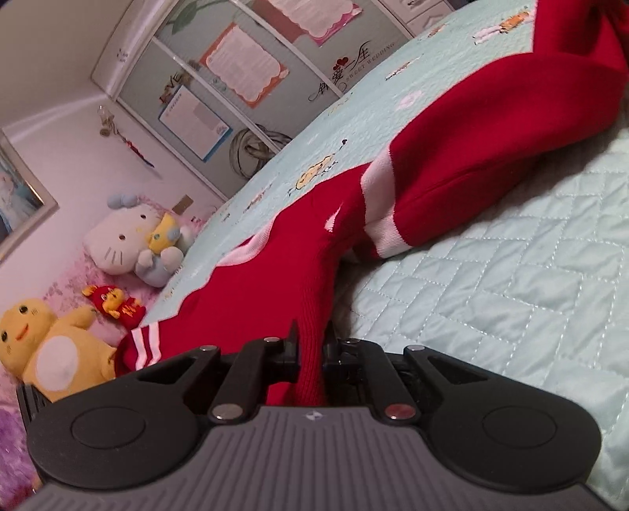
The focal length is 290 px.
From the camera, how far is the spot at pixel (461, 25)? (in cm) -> 50.3 cm.
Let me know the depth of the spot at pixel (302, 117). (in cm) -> 204.9 cm.
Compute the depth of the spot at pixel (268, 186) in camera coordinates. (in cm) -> 77.6 cm.
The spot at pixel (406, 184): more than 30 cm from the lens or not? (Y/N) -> N.
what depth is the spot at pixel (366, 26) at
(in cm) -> 151.7 cm.
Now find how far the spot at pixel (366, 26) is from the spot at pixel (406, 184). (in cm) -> 207.3 cm.
